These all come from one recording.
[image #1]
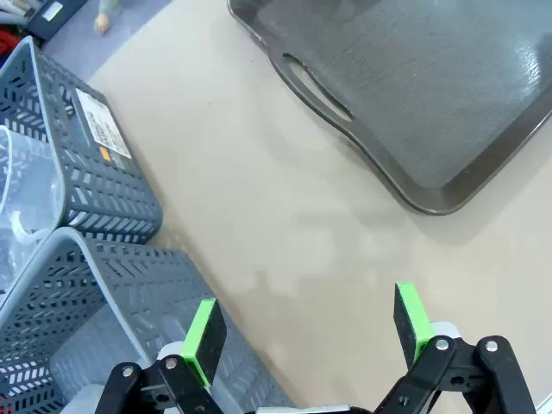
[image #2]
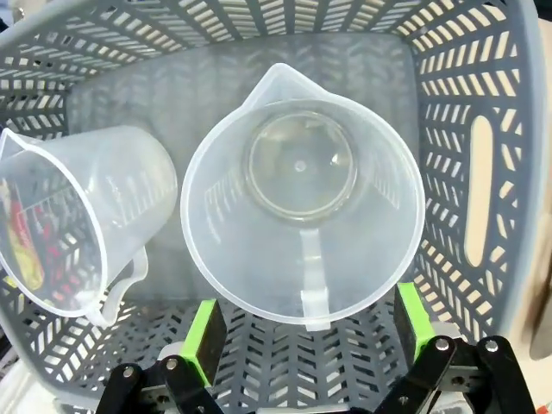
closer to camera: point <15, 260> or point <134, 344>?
Point <15, 260>
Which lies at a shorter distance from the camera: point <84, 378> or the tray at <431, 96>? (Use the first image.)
The tray at <431, 96>
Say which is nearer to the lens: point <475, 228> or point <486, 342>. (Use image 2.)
Point <486, 342>
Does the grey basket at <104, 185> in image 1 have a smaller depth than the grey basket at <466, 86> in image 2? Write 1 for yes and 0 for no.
0
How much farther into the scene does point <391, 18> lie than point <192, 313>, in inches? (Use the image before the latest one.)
1.4 inches
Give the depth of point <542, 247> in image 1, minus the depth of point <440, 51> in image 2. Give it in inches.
1.7 inches
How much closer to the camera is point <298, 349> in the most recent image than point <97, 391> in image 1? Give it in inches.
2.4 inches
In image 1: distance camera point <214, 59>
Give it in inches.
11.2 inches
